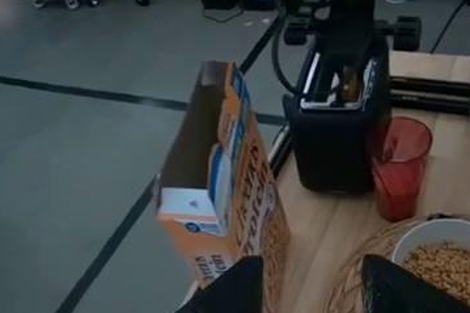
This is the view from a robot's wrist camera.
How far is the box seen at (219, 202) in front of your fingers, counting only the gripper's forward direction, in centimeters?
Something like 24 cm.
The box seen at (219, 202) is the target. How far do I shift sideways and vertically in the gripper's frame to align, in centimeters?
Move the gripper 6 cm left and 7 cm down.
